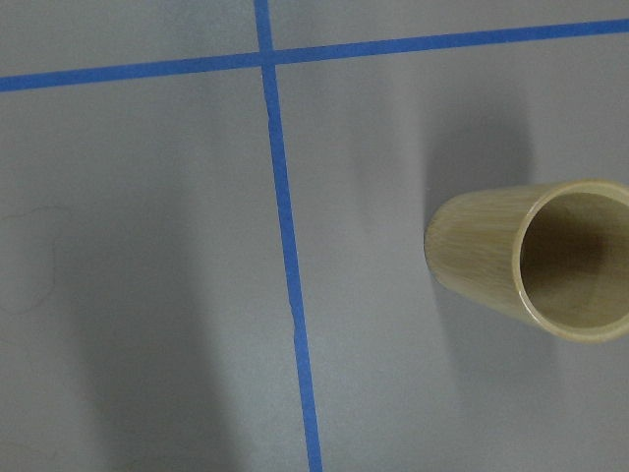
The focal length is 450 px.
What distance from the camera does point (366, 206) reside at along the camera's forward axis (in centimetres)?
33.9

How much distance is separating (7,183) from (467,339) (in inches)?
14.01

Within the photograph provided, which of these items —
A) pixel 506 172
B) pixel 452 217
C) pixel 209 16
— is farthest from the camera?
pixel 506 172

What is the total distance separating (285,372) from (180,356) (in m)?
0.079

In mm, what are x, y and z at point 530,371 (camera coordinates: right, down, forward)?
(168, 107, 355)

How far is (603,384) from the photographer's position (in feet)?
1.181

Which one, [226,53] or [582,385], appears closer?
[226,53]

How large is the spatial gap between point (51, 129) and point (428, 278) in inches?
11.59

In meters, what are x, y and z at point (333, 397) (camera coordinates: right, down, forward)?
(0.014, 0.124, 0.345)

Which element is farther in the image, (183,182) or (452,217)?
(183,182)

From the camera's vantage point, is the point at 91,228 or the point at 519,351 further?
the point at 519,351

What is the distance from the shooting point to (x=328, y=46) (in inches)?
13.04

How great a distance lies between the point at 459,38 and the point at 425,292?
191mm

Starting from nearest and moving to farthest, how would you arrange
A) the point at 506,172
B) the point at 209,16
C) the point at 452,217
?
1. the point at 452,217
2. the point at 209,16
3. the point at 506,172

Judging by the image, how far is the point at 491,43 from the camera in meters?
0.340

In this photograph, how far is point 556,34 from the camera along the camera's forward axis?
343 mm

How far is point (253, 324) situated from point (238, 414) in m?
0.069

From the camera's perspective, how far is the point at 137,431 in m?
0.336

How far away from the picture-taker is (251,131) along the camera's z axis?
0.330m

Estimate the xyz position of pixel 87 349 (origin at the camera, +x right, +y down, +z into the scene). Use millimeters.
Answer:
(-166, 84, 330)

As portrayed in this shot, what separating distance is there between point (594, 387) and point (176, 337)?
32.8 cm

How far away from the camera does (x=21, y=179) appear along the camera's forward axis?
1.052ft

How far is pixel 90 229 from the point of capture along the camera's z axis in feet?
1.070
